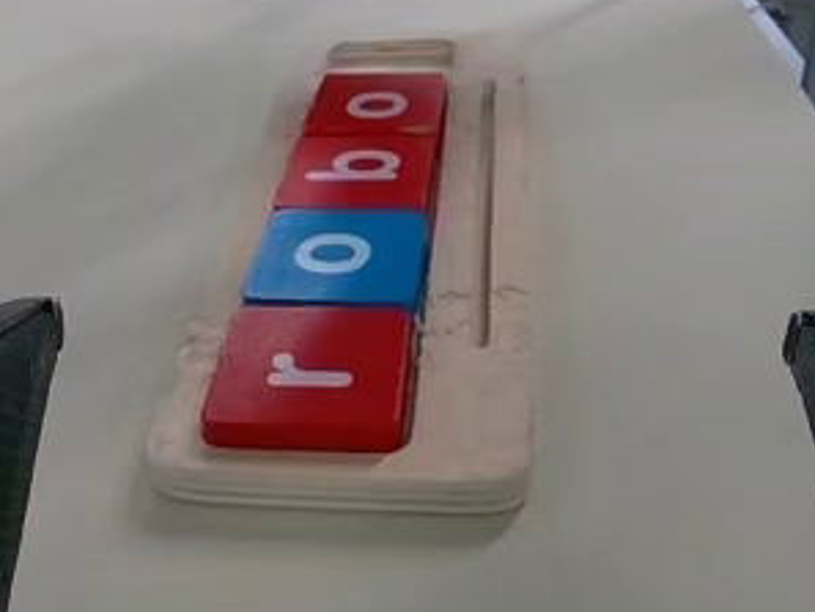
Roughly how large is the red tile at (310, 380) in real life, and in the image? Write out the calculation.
Physical size ≈ 3.2 cm
Endpoints: (215, 380), (412, 380)
Size in the image = 412 - 215 = 197 px
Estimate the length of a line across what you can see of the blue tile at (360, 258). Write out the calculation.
Physical size ≈ 3.2 cm
Endpoints: (260, 255), (427, 261)
Size in the image = √((427 - 260)² + (261 - 255)²) = 167 px
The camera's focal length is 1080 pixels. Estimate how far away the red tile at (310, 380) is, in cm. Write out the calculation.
Depth = focal length · physical size / size in the image = 1080 · 3.2 / 197 = 17.5 cm
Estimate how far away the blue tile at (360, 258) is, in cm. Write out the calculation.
Depth = focal length · physical size / size in the image = 1080 · 3.2 / 167 = 20.7 cm
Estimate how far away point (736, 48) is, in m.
0.29
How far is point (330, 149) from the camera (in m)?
0.24
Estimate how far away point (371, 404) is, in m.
0.17
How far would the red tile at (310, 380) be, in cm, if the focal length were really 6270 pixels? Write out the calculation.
Depth = focal length · physical size / size in the image = 6270 · 3.2 / 197 = 101.8 cm
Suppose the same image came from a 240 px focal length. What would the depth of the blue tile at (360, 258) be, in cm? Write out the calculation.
Depth = focal length · physical size / size in the image = 240 · 3.2 / 167 = 4.6 cm
